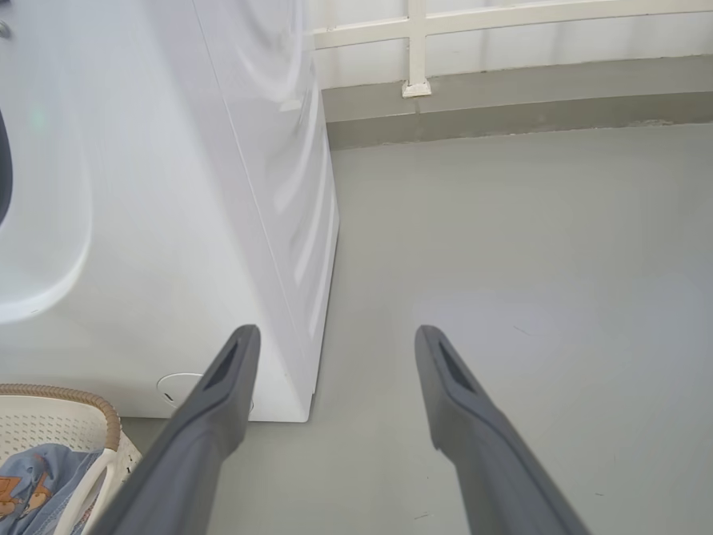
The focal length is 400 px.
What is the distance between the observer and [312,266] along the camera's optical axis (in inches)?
18.76

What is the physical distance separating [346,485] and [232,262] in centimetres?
27.5

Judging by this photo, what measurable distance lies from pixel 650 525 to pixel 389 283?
39.4 cm

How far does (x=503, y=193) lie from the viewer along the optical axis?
77.6 cm

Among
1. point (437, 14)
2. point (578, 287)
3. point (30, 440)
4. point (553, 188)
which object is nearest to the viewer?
point (30, 440)

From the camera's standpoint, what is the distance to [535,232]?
680 millimetres

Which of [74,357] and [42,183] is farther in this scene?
[74,357]

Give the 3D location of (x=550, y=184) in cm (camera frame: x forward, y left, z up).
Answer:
(78.4, -36.8, 15.7)

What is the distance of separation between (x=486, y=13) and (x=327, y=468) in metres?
0.933

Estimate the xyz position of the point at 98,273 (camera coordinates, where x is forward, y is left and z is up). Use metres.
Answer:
(0.283, 0.196, -0.005)

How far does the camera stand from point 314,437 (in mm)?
442

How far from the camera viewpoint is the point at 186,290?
28.9cm

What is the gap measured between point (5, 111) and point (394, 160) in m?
0.774

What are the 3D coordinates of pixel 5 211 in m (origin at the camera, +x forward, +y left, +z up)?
(0.271, 0.264, 0.042)

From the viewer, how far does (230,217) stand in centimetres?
24.5

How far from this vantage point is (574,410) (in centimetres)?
44.3

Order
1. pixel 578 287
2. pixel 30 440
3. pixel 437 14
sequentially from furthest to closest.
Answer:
pixel 437 14 > pixel 578 287 > pixel 30 440

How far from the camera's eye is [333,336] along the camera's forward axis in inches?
21.53

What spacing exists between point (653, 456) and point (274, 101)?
1.617 feet

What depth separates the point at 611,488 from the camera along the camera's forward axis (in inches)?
15.00

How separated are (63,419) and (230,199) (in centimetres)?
34.1

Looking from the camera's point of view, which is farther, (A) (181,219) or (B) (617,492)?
(B) (617,492)

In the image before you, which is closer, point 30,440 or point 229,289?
point 229,289
